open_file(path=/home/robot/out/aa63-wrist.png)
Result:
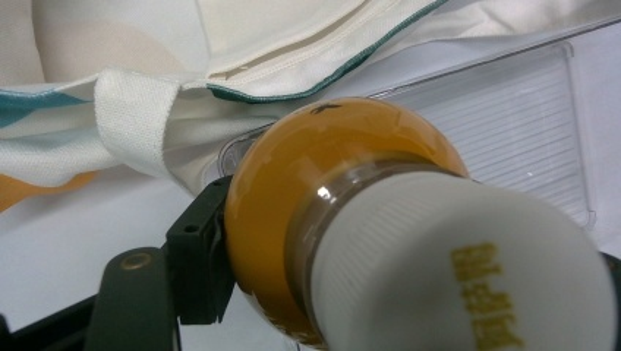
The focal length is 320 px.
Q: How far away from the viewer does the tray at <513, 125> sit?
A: 9.1 in
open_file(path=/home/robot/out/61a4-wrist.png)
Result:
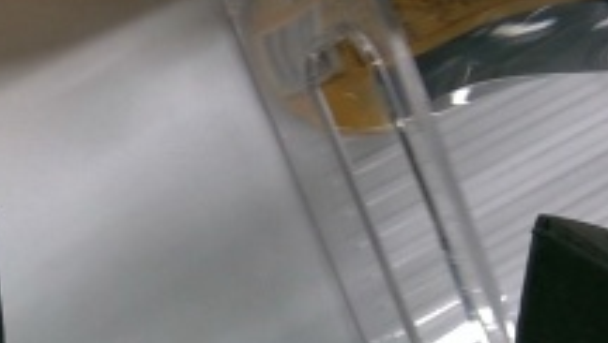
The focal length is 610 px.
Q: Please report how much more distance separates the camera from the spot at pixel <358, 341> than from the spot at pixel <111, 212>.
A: 1.2 in
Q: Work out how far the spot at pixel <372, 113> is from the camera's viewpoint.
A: 5.8 in
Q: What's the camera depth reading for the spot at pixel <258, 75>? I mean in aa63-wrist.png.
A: 5.7 in
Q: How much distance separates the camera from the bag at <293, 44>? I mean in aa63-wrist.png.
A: 5.7 in
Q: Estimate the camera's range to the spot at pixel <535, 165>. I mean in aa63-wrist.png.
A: 9.5 in
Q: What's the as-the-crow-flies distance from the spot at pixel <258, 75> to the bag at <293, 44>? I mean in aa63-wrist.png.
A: 0.9 in
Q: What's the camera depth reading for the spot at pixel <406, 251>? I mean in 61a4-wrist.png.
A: 7.9 in
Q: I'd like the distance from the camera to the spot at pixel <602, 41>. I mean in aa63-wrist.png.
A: 9.3 in
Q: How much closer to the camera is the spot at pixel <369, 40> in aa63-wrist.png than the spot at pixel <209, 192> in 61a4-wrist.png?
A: 2.1 in
